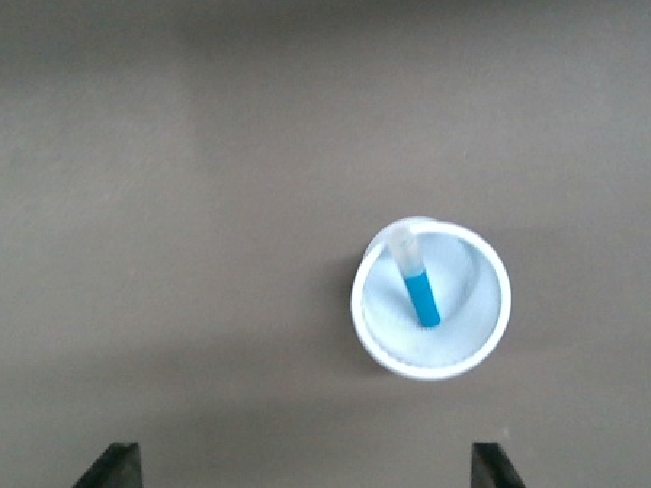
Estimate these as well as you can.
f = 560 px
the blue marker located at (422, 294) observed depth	36 cm
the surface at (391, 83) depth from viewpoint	41 cm
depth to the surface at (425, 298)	37 cm
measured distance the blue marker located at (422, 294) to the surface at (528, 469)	18 cm
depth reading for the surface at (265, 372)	43 cm
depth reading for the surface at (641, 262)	41 cm
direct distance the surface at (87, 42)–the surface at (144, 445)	31 cm
